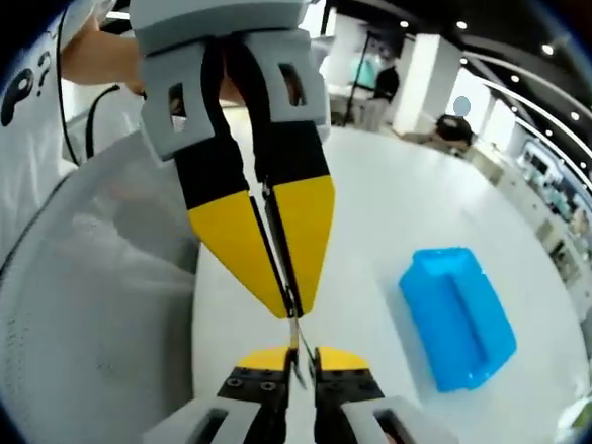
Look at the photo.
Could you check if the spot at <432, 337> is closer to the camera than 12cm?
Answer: no
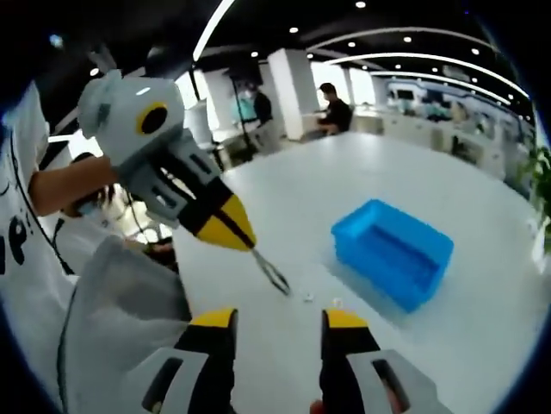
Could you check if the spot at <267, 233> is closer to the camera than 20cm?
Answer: no
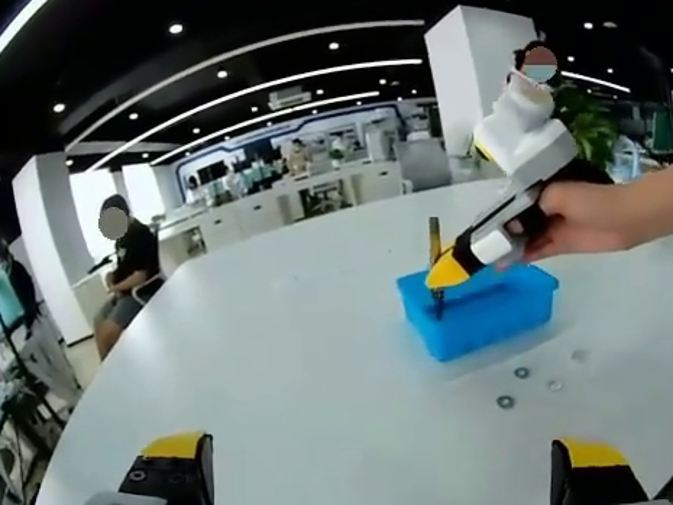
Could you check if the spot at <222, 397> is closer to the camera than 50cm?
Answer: yes
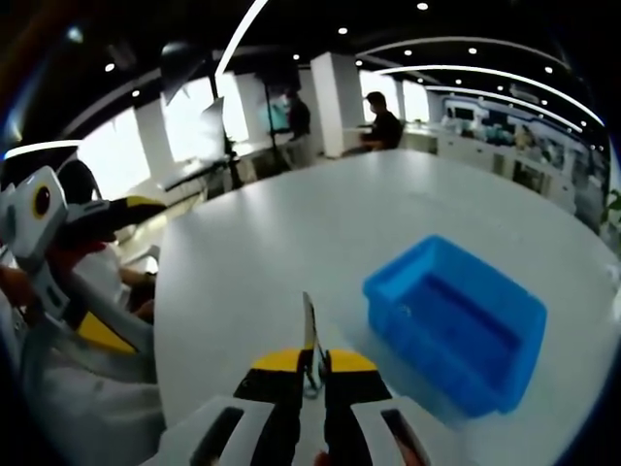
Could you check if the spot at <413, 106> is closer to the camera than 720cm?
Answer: yes
